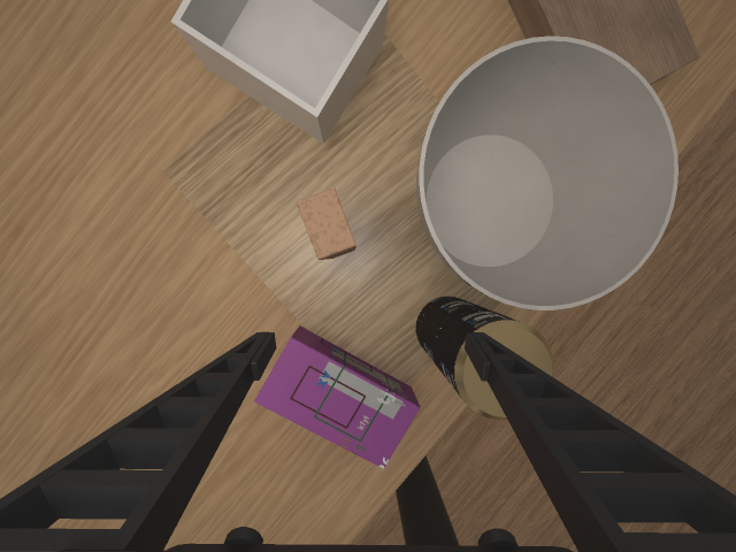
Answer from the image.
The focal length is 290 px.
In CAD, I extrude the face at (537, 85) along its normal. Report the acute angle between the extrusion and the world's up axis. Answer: 75°
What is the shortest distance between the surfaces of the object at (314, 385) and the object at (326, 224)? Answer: 76 millimeters
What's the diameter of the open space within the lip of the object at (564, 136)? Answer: 182 millimeters
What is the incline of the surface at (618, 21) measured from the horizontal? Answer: 0°
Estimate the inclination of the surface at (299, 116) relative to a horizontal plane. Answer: 90°
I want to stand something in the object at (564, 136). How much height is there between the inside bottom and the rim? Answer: 91 millimeters
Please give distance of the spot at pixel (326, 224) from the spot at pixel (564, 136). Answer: 247 millimeters
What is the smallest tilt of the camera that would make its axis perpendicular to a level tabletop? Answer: 5°
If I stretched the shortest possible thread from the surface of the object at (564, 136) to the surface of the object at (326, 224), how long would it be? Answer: 52 millimeters
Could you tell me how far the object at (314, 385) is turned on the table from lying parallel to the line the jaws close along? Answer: 30°
